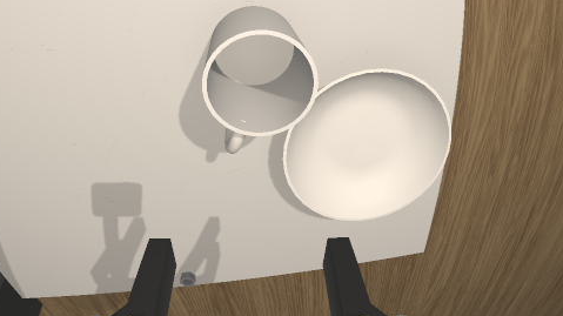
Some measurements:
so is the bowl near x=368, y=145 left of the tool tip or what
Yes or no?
no

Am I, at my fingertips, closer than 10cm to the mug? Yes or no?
no

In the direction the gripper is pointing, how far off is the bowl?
21.3cm

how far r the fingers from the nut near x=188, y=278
34.1cm

